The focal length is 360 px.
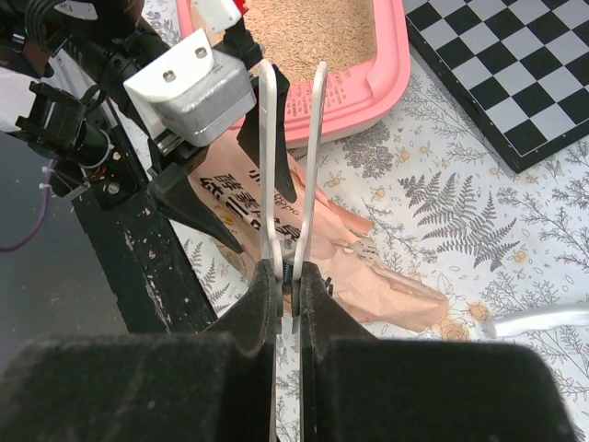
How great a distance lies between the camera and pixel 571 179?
1.394 ft

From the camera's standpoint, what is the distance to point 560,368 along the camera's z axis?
38.7 cm

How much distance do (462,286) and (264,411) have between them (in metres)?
0.418

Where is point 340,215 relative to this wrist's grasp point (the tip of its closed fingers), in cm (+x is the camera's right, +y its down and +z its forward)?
(4.9, -2.9, 22.9)

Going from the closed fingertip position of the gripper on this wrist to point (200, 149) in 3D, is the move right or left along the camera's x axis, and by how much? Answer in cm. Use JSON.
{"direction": "left", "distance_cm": 6.9}

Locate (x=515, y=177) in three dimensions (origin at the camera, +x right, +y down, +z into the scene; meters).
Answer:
(0.271, -0.059, 0.439)

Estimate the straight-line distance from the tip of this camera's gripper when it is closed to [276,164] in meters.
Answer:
0.164

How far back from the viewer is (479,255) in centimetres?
42.9

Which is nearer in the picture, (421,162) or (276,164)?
(276,164)

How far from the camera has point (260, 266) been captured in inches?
5.35

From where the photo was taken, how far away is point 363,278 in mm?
285

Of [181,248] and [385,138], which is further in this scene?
[181,248]

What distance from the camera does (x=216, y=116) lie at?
177 millimetres

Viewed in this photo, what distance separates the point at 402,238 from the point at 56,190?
54.4 centimetres

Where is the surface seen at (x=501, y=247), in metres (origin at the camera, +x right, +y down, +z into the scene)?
(0.245, 0.026, 0.425)

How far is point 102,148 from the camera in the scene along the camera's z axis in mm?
547

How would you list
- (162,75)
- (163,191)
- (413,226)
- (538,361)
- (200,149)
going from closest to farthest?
1. (538,361)
2. (162,75)
3. (163,191)
4. (200,149)
5. (413,226)

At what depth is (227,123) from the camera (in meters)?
0.185

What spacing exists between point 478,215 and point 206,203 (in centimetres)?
32.3

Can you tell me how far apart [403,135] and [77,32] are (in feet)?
1.260

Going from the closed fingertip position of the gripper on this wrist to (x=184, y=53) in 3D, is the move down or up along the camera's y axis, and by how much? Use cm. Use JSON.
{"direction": "up", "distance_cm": 10.1}

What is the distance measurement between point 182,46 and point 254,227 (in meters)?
0.161

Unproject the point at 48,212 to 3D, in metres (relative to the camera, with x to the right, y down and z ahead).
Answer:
(-0.399, -0.021, 0.580)

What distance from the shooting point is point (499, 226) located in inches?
16.96

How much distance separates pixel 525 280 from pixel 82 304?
594 millimetres

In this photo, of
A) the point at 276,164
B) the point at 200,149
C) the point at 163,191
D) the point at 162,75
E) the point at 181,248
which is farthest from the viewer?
the point at 181,248

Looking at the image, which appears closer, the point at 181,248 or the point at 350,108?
the point at 350,108
